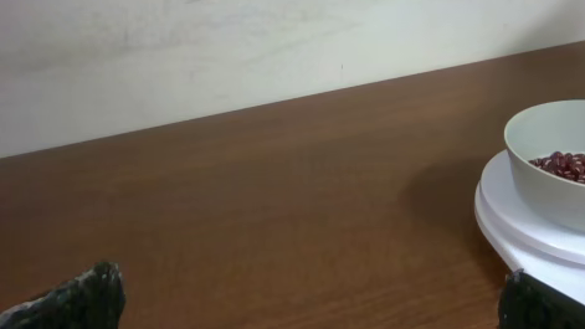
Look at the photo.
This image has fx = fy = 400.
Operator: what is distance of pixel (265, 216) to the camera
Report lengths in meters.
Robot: 0.393 meters
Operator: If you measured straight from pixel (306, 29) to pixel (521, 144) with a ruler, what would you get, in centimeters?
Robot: 36.2 centimeters
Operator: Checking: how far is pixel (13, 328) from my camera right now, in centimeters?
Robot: 6.9 centimeters
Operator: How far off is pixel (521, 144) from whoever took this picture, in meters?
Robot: 0.305 meters
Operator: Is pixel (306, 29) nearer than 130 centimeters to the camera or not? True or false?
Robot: true
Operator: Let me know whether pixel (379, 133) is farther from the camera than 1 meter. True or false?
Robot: false
